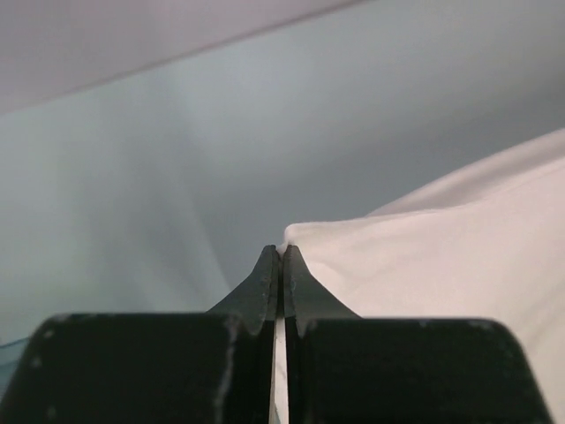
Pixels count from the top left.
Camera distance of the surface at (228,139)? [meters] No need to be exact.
I'd say 0.36 m.
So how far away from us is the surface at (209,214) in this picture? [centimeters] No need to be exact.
The camera is 35 cm from the surface at (209,214).
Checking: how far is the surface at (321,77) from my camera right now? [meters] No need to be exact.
Looks like 0.38 m.
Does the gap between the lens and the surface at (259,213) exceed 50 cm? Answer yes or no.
No.
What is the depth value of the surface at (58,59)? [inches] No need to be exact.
Looks like 13 in.
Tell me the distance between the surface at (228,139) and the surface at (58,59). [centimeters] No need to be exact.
I'd say 18 cm.
